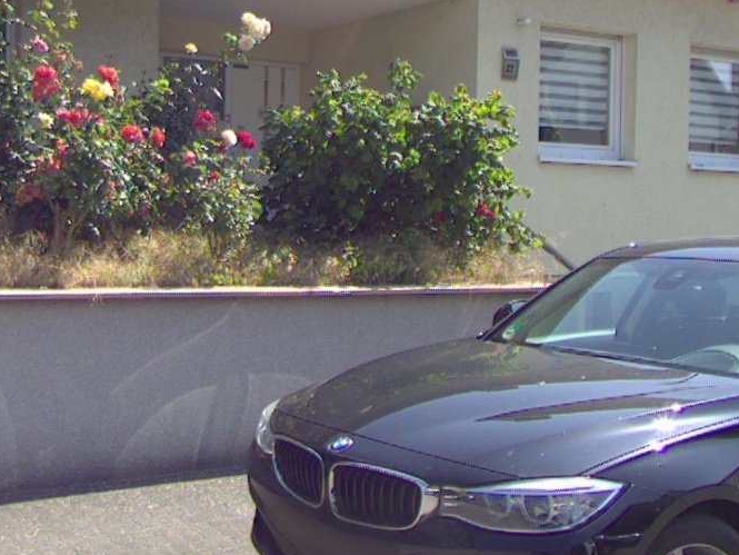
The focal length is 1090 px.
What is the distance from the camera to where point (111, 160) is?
6.64 meters

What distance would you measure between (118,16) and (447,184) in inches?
149

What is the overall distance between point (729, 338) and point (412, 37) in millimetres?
7319

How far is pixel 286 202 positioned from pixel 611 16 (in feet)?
17.4

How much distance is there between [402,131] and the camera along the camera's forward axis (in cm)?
821

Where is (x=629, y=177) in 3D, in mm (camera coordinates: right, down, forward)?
(2677, -1042, 12513)

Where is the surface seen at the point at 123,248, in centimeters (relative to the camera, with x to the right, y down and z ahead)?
(-159, -18, 693)

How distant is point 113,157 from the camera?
6.65 metres

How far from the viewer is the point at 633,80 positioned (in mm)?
12506

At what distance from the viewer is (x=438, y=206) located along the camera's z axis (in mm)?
8472

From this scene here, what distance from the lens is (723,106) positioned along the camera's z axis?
46.3ft

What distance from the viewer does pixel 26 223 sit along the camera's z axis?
263 inches

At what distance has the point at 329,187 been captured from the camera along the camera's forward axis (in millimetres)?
8078

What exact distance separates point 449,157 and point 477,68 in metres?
3.38

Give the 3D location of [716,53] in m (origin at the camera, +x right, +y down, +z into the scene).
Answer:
(3.88, -2.50, 13.66)

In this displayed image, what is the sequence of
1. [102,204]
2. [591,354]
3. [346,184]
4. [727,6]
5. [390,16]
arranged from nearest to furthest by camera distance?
[591,354], [102,204], [346,184], [390,16], [727,6]

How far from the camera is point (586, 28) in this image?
1220cm

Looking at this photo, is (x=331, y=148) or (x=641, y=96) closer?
(x=331, y=148)

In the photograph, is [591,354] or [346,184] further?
[346,184]

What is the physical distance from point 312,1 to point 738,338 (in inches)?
304

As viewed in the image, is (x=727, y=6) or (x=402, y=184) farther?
(x=727, y=6)

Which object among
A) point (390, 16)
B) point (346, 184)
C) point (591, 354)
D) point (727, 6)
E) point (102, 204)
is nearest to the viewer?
point (591, 354)

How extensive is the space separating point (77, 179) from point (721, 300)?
3.48m
